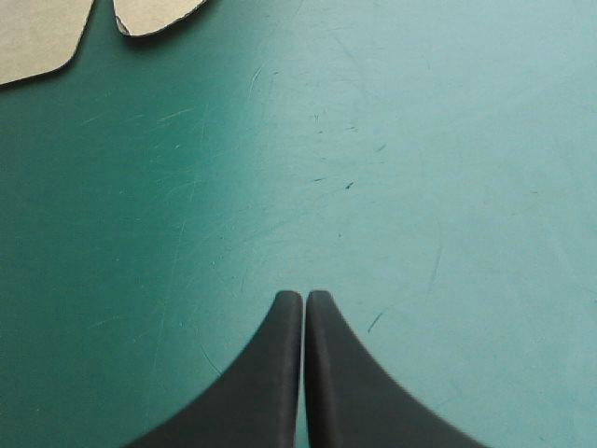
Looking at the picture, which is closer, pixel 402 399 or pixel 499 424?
pixel 402 399

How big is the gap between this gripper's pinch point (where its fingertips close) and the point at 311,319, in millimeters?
22

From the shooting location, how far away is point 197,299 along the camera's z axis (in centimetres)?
24.5

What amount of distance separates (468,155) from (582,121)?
0.233 feet

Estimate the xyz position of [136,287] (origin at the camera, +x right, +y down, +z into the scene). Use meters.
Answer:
(-0.087, 0.046, 0.251)

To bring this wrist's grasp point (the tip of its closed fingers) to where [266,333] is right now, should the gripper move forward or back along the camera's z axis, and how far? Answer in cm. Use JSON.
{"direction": "back", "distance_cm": 2.9}

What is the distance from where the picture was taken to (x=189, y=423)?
6.4 centimetres

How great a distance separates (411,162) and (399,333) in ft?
0.33

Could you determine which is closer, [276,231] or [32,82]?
[276,231]

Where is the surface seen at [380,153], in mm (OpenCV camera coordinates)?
(49, -29, 276)

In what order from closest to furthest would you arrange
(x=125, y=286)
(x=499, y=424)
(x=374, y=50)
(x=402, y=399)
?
(x=402, y=399), (x=499, y=424), (x=125, y=286), (x=374, y=50)

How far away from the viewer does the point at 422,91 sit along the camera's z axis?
294 millimetres

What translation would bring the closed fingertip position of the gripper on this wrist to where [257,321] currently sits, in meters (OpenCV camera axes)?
(-0.022, 0.029, 0.115)

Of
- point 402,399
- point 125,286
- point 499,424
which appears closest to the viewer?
point 402,399

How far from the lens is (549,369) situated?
8.49 inches

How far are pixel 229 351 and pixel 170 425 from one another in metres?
0.17

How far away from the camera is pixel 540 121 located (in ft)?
0.91

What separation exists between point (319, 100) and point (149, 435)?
25.8cm

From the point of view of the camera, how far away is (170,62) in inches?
12.68

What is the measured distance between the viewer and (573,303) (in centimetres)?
22.8

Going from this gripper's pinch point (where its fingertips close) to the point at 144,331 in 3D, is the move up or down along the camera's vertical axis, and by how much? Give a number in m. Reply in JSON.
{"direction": "down", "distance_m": 0.035}

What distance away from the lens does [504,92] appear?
288mm

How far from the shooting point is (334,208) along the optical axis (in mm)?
262

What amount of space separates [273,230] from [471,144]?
0.417 feet

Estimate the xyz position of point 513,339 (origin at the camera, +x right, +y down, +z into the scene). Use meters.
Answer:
(0.103, 0.066, 0.223)

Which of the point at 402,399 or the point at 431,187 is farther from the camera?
the point at 431,187

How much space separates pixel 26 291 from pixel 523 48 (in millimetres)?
335
